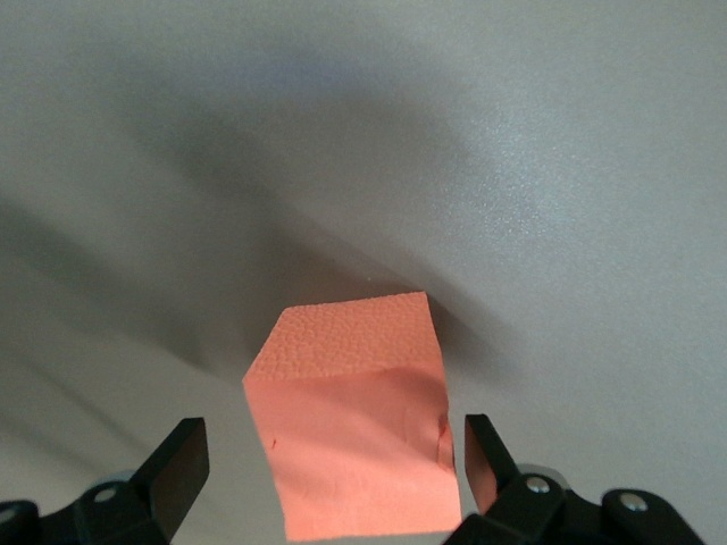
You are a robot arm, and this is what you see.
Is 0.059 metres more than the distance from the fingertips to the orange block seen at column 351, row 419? Yes
